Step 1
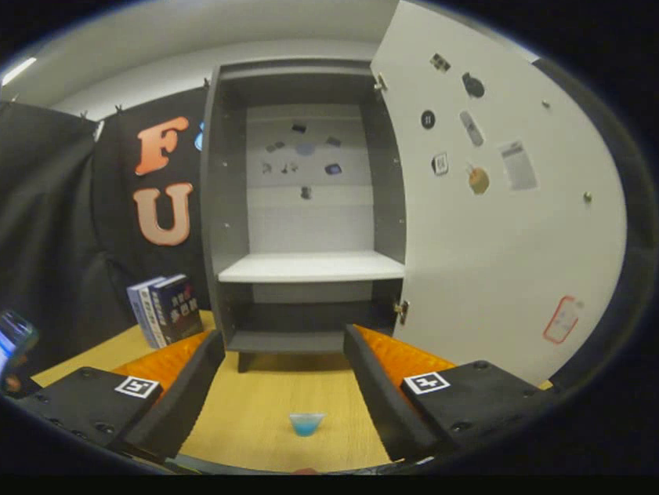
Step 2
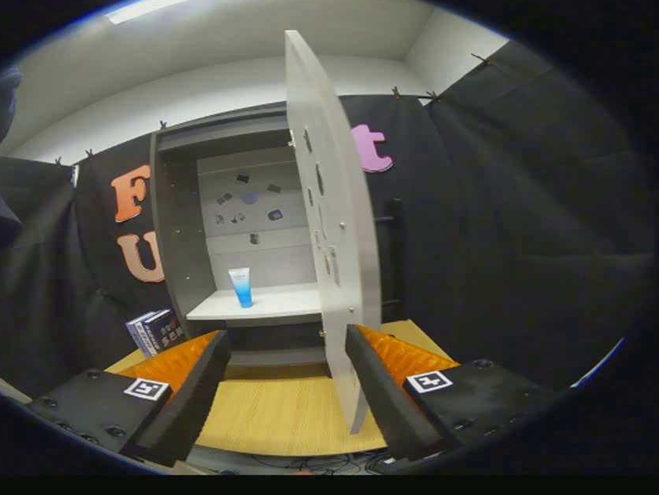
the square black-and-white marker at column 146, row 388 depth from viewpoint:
0.06 m
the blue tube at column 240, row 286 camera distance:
0.65 m
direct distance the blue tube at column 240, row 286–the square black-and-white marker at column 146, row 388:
0.62 m
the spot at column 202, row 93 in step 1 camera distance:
0.80 m
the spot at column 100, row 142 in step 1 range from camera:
0.80 m
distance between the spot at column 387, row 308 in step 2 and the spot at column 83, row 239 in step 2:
1.56 m
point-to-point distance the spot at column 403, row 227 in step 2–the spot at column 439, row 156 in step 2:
0.40 m
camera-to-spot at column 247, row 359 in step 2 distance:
0.73 m
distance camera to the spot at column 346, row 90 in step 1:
0.60 m
